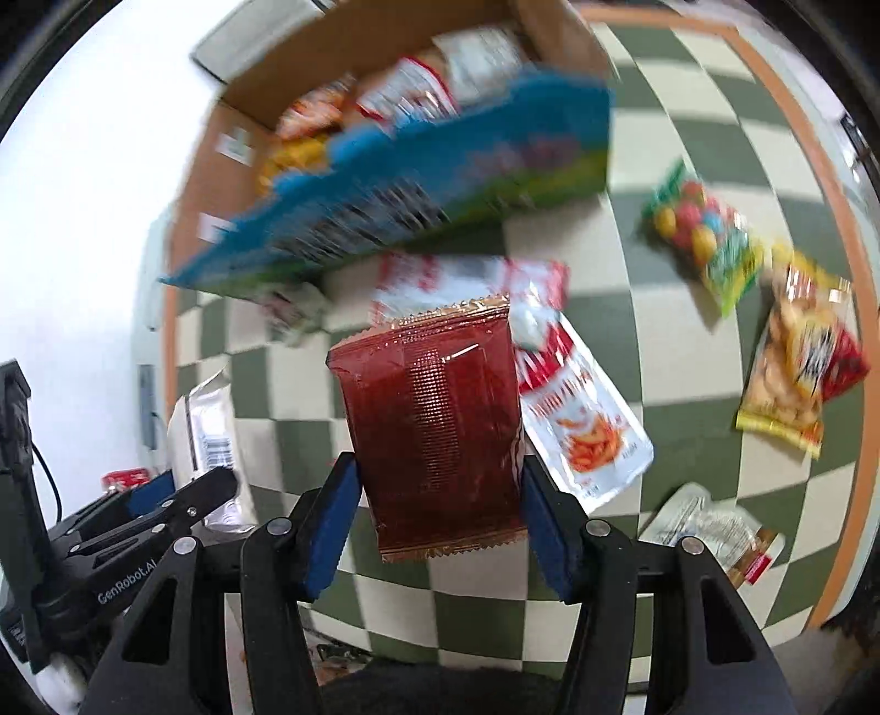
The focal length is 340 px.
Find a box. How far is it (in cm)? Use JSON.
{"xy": [536, 147], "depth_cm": 13.2}
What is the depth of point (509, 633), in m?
0.204
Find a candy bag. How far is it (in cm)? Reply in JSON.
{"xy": [429, 385], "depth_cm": 10.5}
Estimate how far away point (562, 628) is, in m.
0.189
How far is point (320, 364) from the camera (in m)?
0.264
